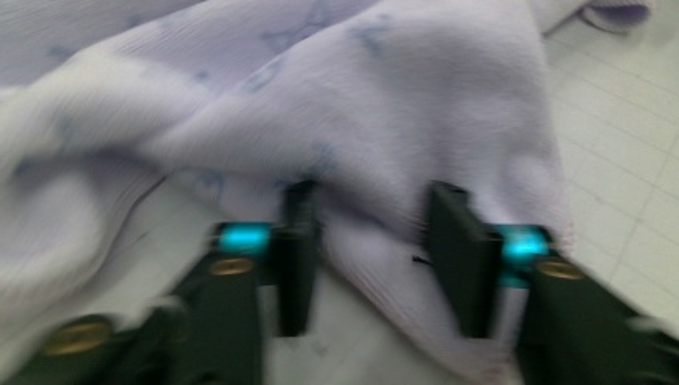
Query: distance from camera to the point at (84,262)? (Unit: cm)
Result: It's roughly 8.7 centimetres from the lens.
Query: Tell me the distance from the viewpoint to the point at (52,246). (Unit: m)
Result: It's 0.087 metres away.
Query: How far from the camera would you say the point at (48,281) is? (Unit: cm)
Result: 8.4 centimetres, roughly.
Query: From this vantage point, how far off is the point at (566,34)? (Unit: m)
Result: Roughly 0.177 metres.
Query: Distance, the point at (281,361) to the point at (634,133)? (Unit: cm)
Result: That's roughly 16.2 centimetres.
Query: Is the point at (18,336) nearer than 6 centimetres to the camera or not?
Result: Nope.
